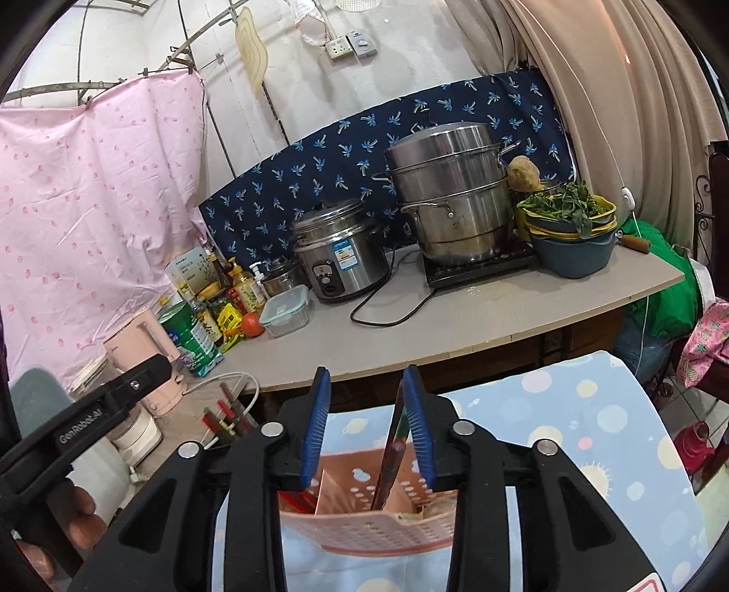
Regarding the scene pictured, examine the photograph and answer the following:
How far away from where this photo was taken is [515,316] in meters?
0.483

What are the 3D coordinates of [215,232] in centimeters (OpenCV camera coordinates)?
(-66.1, -32.5, 108.0)

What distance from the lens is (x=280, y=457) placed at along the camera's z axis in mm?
69

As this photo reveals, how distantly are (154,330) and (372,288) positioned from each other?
24.01 inches

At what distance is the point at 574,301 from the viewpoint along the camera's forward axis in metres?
0.442

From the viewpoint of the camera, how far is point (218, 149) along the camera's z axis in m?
0.988

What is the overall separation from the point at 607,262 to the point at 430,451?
2.228ft

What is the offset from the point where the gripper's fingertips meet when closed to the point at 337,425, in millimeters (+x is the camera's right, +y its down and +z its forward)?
(-52, 171, 333)

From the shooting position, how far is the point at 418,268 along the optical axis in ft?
2.797

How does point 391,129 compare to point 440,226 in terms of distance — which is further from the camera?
point 391,129

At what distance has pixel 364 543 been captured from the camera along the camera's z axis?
21.2 cm

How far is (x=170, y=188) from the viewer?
0.817m

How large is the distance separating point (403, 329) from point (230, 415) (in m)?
0.416

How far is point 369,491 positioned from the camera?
10.13 inches

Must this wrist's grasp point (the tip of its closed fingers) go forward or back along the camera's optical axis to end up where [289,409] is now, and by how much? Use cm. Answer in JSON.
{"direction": "back", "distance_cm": 3.9}

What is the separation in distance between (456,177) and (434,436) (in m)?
0.574

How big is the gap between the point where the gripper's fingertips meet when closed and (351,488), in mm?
200

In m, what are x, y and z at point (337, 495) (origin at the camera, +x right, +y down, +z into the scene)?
(-0.029, 0.192, 0.239)

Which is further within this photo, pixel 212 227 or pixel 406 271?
pixel 212 227

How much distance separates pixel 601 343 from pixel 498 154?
21.74 inches

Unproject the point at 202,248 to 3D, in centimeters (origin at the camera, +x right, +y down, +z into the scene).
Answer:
(-71.6, -25.4, 107.1)

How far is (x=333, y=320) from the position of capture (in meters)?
0.747

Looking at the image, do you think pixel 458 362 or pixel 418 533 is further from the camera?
pixel 458 362

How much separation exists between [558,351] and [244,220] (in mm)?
1190

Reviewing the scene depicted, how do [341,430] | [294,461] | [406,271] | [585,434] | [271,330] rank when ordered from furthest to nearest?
[406,271] → [271,330] → [341,430] → [585,434] → [294,461]

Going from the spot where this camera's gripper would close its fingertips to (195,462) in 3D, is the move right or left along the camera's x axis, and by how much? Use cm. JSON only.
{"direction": "left", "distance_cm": 4.8}

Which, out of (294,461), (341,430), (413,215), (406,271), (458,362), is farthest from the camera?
(406,271)
